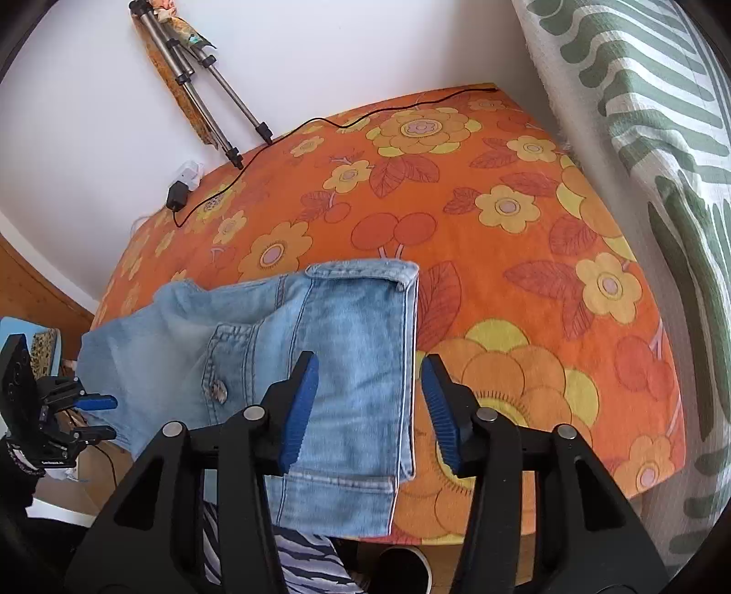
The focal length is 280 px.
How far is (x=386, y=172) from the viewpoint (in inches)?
12.94

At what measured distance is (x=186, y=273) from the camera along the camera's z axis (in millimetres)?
377

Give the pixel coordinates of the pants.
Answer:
[319,365]

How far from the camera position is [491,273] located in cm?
21.3

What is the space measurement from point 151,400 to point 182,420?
0.10m

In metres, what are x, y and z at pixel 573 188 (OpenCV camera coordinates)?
(0.221, -0.108, 0.227)

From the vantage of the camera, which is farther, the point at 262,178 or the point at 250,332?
the point at 262,178

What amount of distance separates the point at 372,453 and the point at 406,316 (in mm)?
95

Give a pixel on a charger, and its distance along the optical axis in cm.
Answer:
[176, 196], 53.0 cm

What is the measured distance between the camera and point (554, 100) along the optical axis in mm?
252

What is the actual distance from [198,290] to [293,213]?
0.15 metres

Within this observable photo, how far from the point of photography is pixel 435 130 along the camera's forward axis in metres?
0.35

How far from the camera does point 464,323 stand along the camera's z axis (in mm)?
199

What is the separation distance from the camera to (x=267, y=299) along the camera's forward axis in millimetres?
245

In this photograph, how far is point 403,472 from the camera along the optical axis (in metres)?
0.15

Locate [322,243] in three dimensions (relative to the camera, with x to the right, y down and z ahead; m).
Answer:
(-0.048, -0.048, 0.295)

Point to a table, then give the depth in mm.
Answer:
[525,256], 210 mm

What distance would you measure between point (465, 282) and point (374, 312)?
0.08 meters

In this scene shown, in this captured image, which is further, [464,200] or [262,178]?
[262,178]

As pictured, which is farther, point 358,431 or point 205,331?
point 205,331
